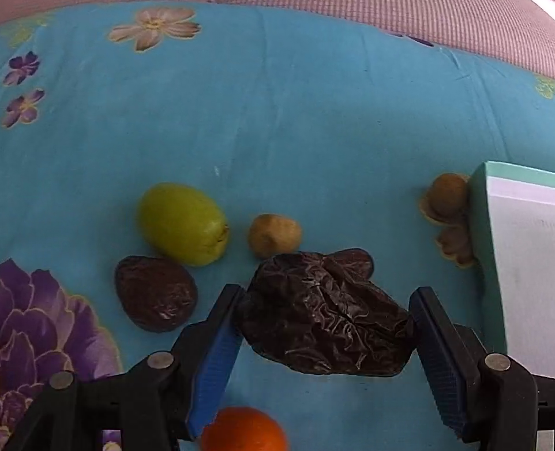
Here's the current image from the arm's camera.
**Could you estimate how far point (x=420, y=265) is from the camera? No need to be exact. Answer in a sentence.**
From the lens, point (x=420, y=265) is about 7 inches away.

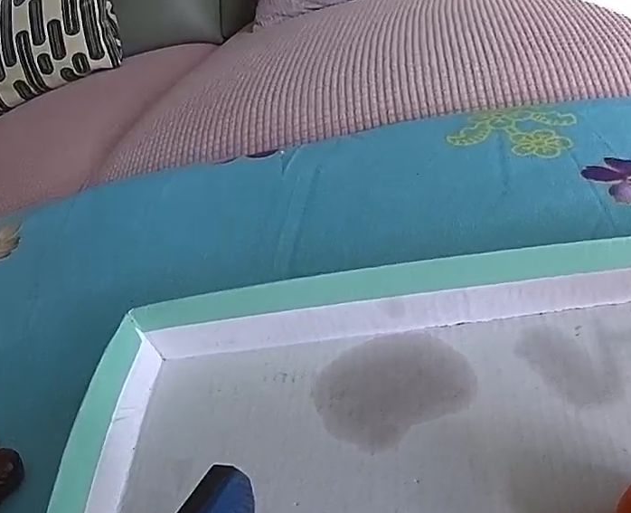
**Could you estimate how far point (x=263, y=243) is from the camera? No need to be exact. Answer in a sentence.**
From the lens, point (x=263, y=243) is about 12 inches away.

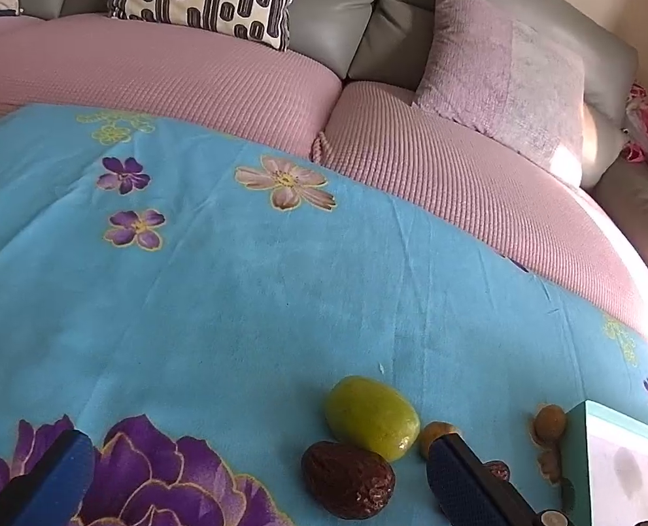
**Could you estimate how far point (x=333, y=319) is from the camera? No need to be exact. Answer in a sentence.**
From the lens, point (x=333, y=319) is about 10 inches away.

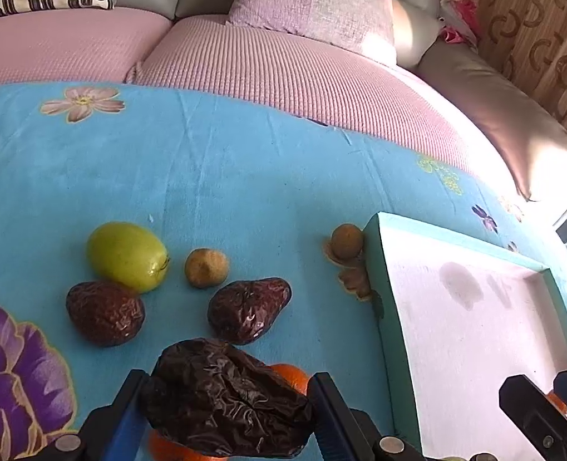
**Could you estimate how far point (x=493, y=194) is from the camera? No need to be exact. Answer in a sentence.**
From the lens, point (x=493, y=194) is about 19 inches away.

